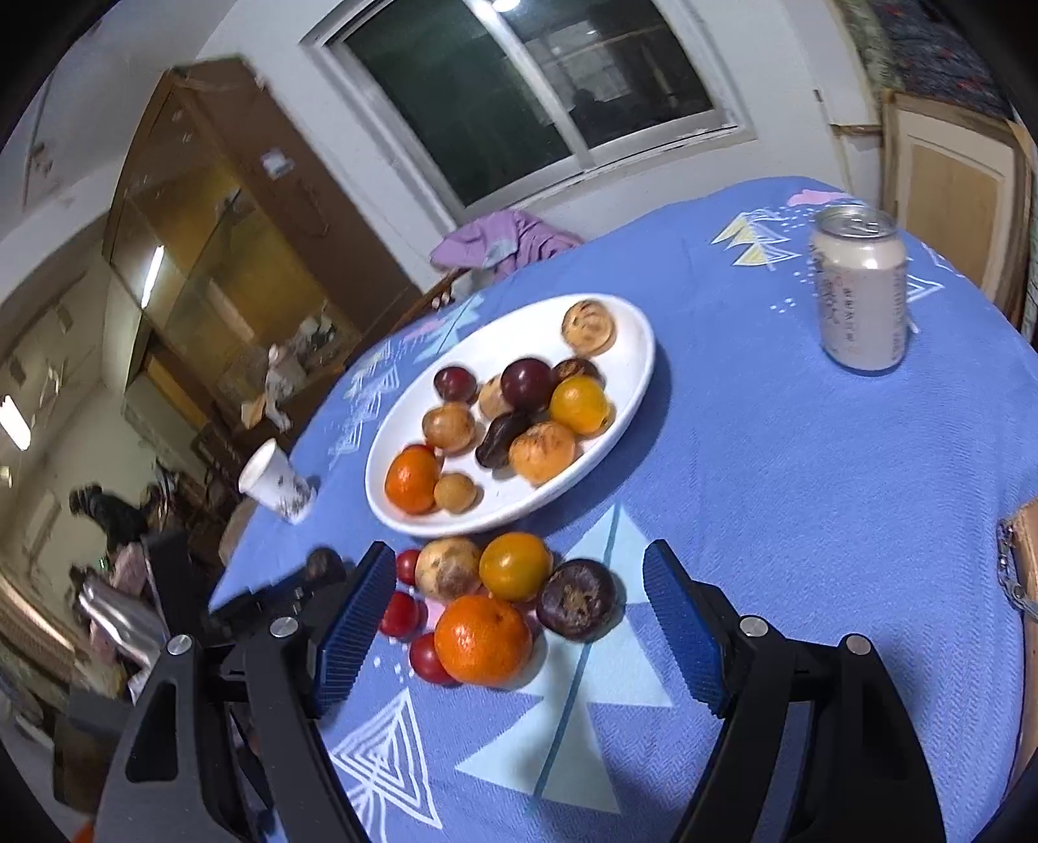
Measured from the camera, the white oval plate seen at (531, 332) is 38.2 cm away.
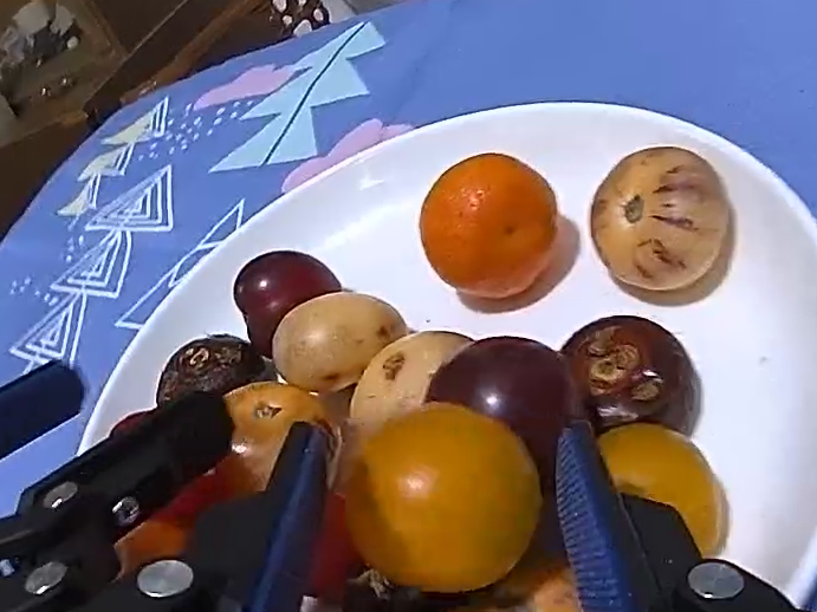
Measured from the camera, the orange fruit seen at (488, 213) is 22.8 cm away.
